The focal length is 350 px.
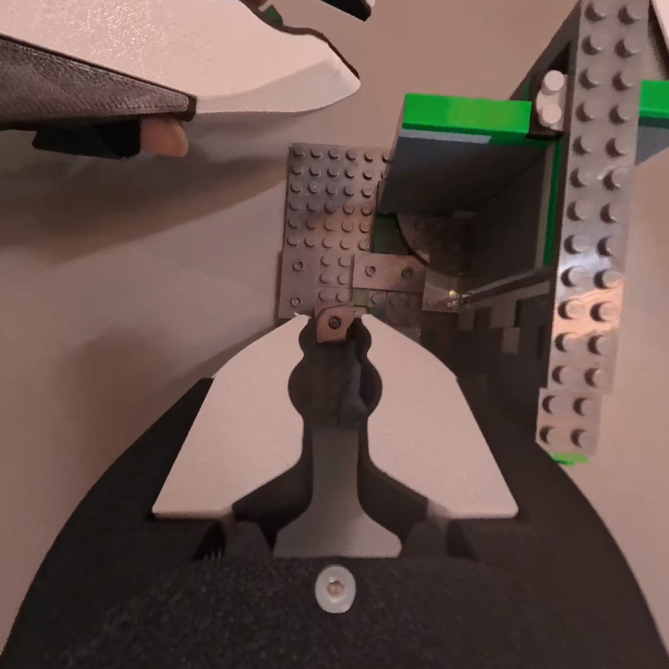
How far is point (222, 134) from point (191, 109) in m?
0.084

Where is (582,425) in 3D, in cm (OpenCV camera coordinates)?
(6.4, 2.3, 8.9)

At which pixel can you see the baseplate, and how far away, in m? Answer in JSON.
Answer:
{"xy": [324, 205], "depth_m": 0.163}

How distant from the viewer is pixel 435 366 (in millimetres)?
99

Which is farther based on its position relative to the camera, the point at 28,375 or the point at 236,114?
the point at 28,375

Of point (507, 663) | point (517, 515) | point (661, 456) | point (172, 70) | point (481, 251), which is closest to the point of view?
point (507, 663)

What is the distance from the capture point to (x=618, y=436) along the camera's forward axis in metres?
0.162

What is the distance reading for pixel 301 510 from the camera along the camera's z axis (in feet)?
0.247

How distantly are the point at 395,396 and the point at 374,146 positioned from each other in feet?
0.421

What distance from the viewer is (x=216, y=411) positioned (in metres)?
0.084

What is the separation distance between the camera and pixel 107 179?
0.549 feet

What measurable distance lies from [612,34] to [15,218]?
0.234 meters

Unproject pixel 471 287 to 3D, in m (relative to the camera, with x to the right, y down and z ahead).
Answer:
(0.056, -0.019, 0.146)

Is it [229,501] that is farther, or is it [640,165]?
[640,165]

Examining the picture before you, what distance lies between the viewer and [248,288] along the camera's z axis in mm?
166

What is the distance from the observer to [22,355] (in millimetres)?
168

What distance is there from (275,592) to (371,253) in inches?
5.29

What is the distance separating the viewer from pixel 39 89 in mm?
78
